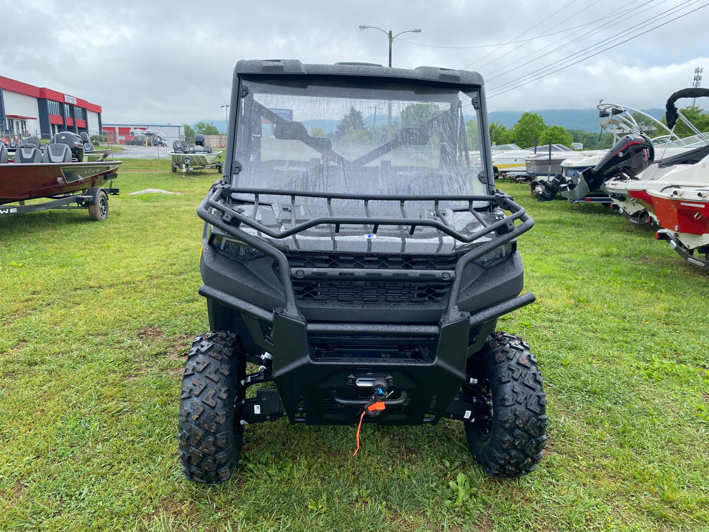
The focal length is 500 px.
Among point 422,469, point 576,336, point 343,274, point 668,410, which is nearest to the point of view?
point 343,274

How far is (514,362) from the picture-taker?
274 centimetres

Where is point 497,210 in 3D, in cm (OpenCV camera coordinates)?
(85, -33, 300)

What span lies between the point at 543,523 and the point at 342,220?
6.05ft

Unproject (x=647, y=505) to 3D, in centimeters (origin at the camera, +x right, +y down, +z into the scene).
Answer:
(156, 127, 267)

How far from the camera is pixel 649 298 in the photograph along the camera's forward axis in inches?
237

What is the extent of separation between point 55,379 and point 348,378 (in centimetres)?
264

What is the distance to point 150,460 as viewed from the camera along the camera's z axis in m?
2.88

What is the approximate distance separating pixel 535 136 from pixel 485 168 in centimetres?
5567

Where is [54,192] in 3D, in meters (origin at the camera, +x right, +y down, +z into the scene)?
(-5.38, -1.32, 9.02)

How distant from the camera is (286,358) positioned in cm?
225

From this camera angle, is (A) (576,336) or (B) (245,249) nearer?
(B) (245,249)

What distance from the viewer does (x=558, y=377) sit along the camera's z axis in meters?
4.06

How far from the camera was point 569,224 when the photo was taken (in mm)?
11969

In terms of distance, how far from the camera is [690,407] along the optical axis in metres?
3.63

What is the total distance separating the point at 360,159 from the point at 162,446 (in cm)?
209

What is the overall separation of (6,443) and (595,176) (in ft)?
35.5

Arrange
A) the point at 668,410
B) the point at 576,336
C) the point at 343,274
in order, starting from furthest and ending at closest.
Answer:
the point at 576,336 → the point at 668,410 → the point at 343,274

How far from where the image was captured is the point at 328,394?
2.40 meters

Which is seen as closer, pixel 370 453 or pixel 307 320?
pixel 307 320

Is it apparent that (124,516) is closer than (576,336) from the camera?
Yes

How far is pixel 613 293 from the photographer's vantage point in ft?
20.5

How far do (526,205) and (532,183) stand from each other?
2.05 m
